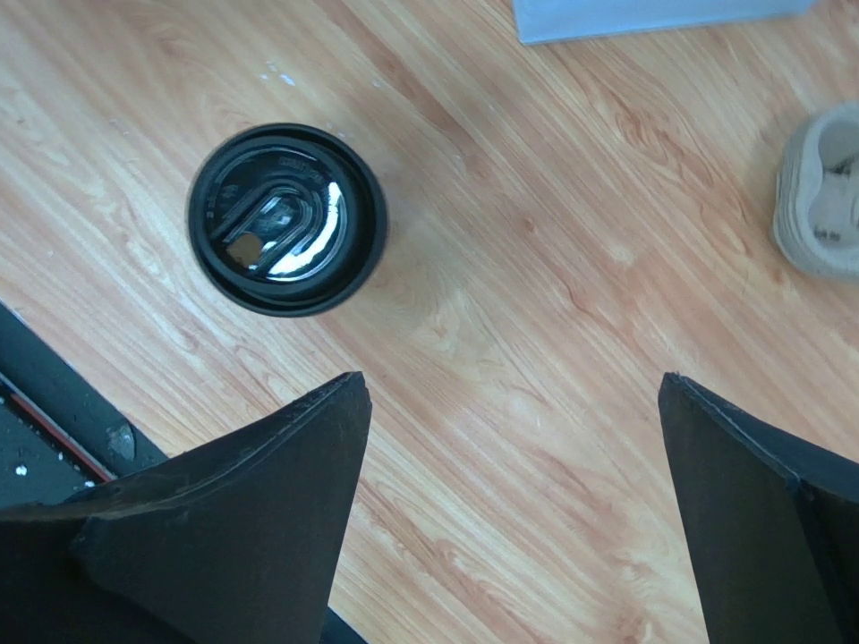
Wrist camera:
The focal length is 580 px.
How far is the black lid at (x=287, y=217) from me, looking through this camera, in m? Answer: 0.25
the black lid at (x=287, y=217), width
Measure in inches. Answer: 3
